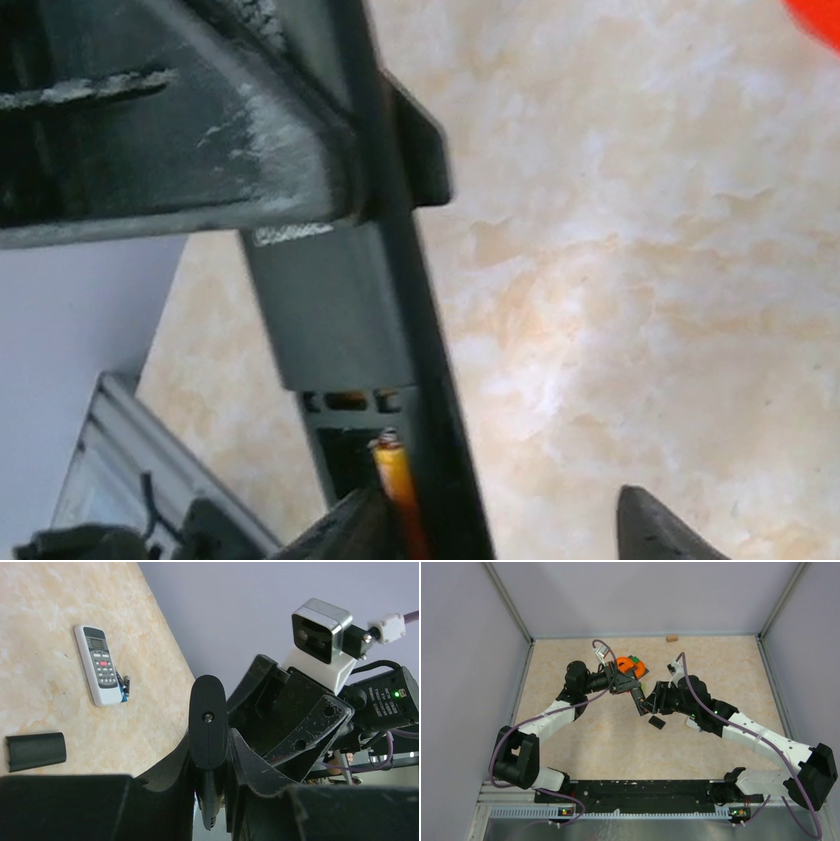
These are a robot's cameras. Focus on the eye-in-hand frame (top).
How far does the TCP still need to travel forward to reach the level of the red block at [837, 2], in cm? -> 24.8 centimeters.
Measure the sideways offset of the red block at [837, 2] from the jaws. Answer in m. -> Right by 0.136 meters.
